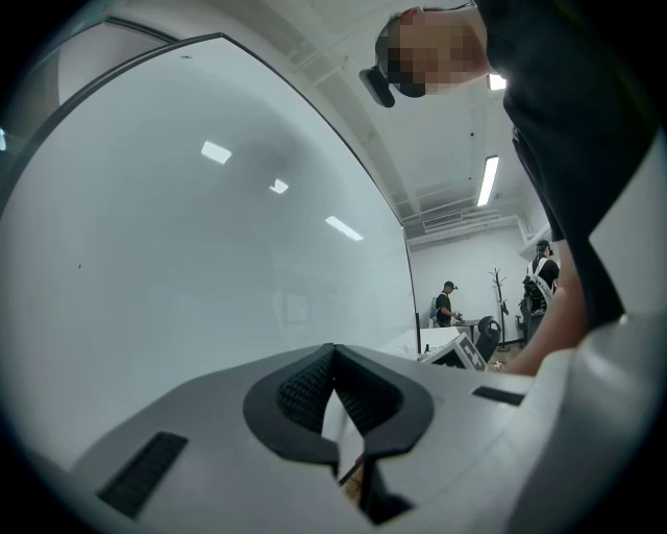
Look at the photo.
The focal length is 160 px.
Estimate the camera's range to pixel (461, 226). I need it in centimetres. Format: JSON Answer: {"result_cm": 287.9}
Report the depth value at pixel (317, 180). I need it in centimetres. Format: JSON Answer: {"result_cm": 28.3}
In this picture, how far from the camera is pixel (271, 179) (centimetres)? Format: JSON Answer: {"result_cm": 19.3}
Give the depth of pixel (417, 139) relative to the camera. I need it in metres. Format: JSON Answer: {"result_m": 1.742}
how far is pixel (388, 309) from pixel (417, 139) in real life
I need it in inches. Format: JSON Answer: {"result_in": 101.3}
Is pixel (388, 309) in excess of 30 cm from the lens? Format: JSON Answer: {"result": true}
